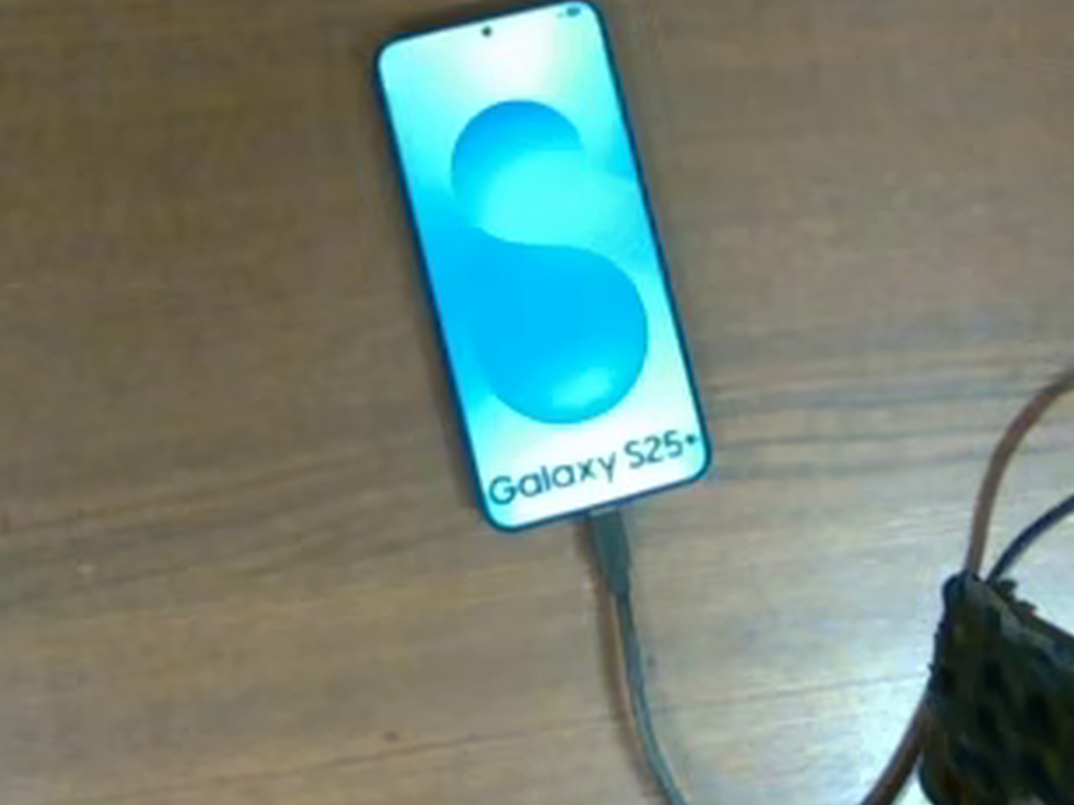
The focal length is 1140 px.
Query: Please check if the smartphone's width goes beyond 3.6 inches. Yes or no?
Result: No.
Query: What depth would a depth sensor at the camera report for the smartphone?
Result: 14.1 inches.
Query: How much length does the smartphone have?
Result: 6.2 inches.
